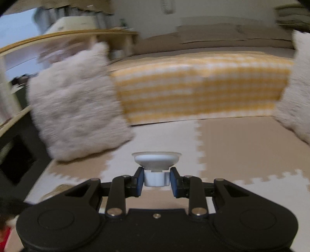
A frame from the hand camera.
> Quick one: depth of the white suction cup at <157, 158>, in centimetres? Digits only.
12.3
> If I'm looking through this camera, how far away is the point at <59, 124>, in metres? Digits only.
0.406
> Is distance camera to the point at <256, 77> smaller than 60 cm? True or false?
true
